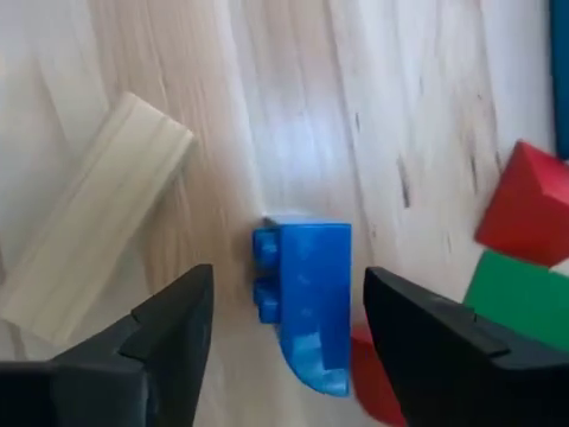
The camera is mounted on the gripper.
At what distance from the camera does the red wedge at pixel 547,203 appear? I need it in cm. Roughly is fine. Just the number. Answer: 13
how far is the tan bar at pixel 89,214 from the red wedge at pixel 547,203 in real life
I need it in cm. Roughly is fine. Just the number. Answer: 14
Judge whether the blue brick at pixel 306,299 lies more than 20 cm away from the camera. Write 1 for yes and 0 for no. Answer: 0
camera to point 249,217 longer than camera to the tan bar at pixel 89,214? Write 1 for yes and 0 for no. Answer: 1
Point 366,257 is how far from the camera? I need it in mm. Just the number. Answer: 138
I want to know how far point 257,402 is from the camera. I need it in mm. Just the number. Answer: 135
